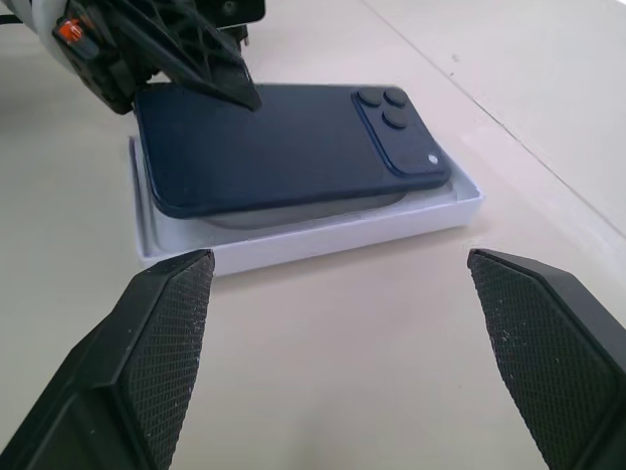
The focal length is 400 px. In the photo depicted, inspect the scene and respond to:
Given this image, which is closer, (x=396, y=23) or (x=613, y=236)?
(x=613, y=236)

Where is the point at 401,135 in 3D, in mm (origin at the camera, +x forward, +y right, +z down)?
(229, 51, -58)

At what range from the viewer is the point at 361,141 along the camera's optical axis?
215 millimetres

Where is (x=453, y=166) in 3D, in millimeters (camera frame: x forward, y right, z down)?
(243, 86, -42)

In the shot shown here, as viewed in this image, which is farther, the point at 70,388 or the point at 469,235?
the point at 469,235

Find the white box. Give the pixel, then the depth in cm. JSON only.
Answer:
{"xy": [323, 241], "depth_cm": 19.8}

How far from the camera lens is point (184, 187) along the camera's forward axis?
0.159 m

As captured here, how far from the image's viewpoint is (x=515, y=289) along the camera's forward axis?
0.266 ft

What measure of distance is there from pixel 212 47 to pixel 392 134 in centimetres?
11.0

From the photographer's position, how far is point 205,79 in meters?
0.163

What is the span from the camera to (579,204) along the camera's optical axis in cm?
27.7

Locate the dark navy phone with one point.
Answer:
(282,145)

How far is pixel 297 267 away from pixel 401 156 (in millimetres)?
82

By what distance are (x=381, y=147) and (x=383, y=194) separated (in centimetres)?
3.0

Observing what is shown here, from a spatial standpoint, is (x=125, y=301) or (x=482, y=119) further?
(x=482, y=119)

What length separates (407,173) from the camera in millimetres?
208

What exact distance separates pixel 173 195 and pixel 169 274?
0.284ft

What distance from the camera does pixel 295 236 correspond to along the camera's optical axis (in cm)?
18.7

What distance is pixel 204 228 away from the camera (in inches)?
7.22
